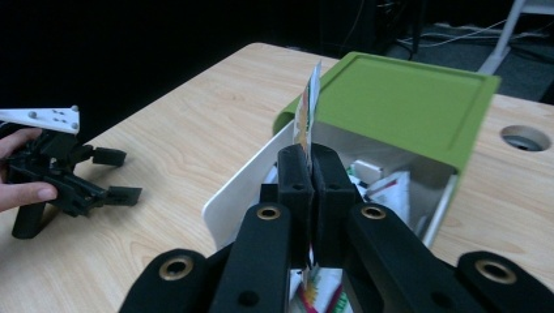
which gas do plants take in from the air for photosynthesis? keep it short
carbon dioxide
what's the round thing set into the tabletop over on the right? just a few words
a cable hole in the desk
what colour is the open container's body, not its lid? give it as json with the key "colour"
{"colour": "white"}
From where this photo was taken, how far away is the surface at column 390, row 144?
8 inches
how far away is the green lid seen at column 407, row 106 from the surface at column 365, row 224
8 inches
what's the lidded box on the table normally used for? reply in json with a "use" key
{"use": "storing small items"}
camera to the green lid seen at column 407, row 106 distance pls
9 inches
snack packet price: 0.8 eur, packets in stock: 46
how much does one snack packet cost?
0.8 eur
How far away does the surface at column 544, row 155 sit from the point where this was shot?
13 inches
